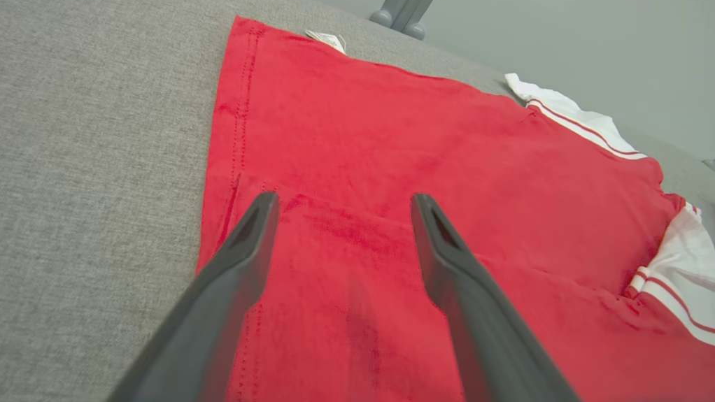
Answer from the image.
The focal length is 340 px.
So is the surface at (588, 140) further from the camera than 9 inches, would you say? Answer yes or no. Yes.
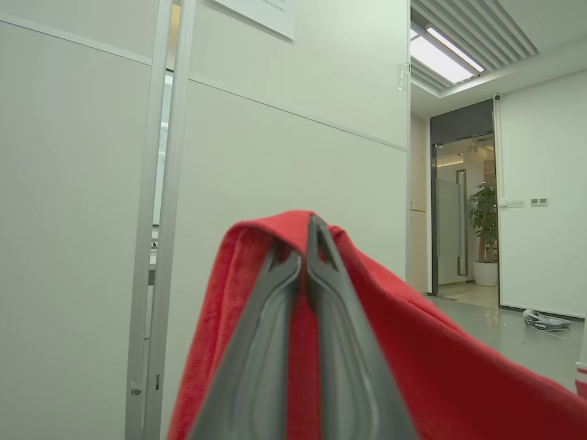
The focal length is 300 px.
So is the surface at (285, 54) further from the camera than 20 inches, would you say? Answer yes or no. Yes.
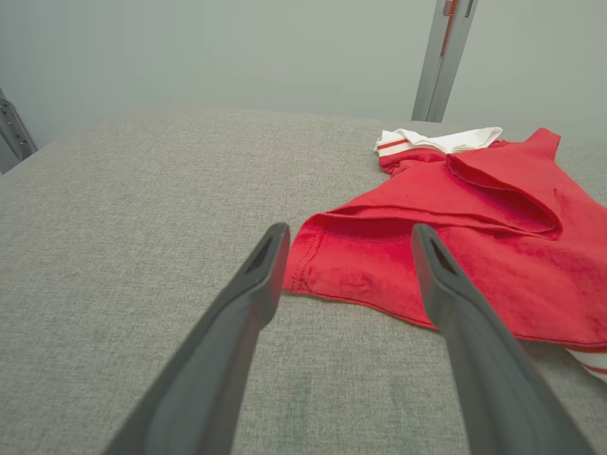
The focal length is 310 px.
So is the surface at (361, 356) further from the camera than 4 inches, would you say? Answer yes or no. Yes.
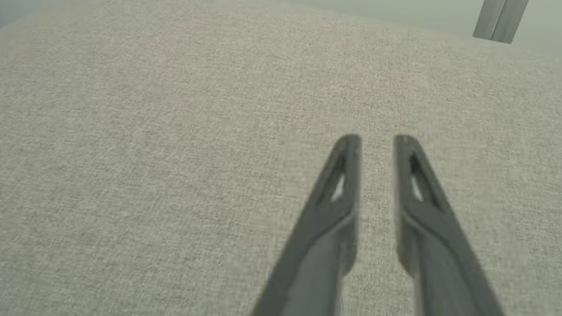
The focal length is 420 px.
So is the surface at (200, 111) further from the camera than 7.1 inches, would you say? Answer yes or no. Yes.
